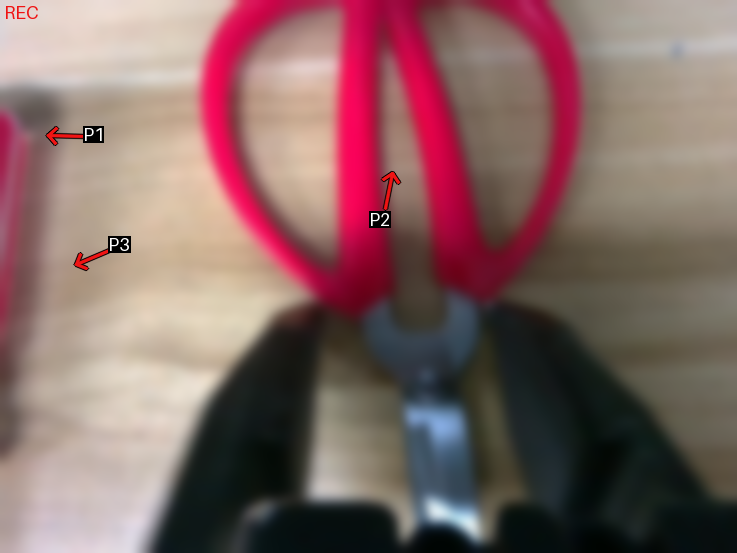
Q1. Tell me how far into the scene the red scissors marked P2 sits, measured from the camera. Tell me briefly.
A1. It's roughly 0.112 m from the lens.

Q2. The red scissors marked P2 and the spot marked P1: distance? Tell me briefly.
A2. Close to 0.092 m.

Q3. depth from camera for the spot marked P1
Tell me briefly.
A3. Roughly 0.119 m from the viewpoint.

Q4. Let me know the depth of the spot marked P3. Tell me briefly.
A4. About 0.113 m.

